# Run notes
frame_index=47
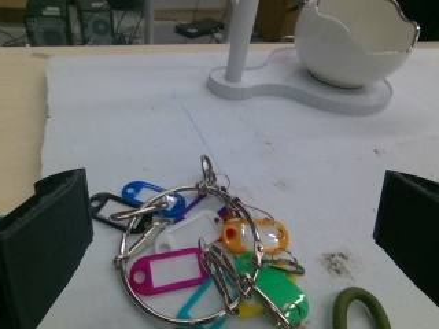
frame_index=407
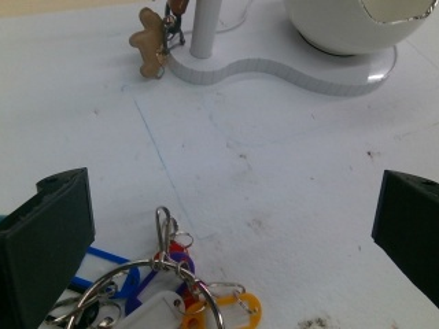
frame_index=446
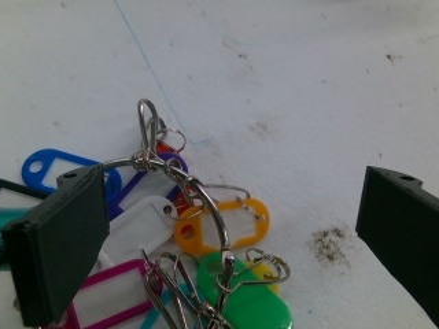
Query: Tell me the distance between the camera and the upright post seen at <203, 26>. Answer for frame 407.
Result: 24.2 centimetres
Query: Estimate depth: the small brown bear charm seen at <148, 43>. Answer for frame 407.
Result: 24.5 centimetres
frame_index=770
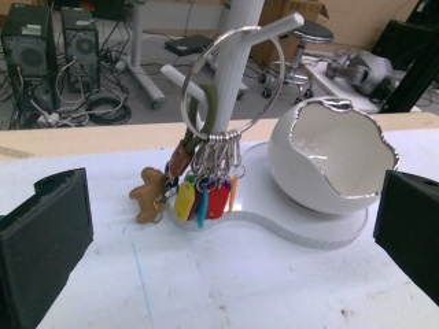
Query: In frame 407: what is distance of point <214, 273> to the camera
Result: 18.5 centimetres
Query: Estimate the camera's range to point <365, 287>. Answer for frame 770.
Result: 30.5 centimetres
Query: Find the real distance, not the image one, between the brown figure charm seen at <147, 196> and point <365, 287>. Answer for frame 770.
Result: 23.6 centimetres
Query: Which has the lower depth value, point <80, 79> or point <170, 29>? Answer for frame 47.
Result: point <80, 79>
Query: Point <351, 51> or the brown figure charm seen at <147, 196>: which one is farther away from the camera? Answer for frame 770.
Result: point <351, 51>
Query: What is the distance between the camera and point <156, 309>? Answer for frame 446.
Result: 12.1 centimetres
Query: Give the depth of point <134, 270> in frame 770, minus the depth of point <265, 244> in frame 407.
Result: 5.6 centimetres
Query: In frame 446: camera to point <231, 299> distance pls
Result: 12.4 centimetres
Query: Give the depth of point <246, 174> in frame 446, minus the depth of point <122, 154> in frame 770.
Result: -19.8 centimetres
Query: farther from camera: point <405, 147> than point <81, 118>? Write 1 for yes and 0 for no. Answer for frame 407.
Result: 1
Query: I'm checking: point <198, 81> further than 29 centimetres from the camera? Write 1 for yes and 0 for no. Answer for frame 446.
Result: 0
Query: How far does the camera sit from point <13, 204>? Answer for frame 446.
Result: 12.8 centimetres
